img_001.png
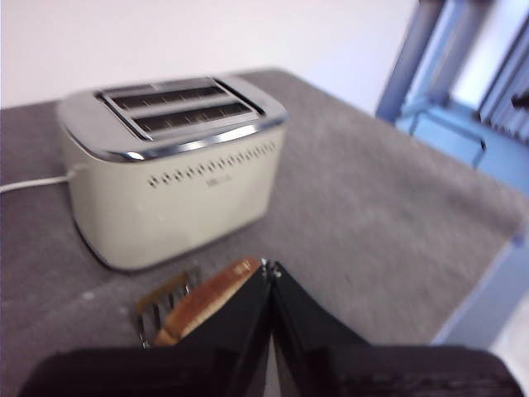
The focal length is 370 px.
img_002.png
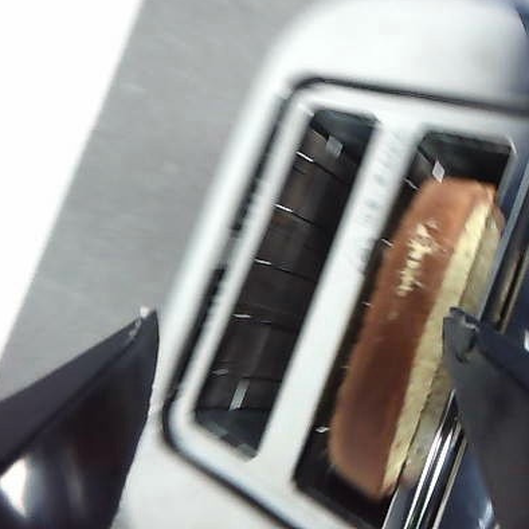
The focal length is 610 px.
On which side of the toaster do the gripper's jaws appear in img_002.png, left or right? Left.
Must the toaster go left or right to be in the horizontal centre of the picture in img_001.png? Right.
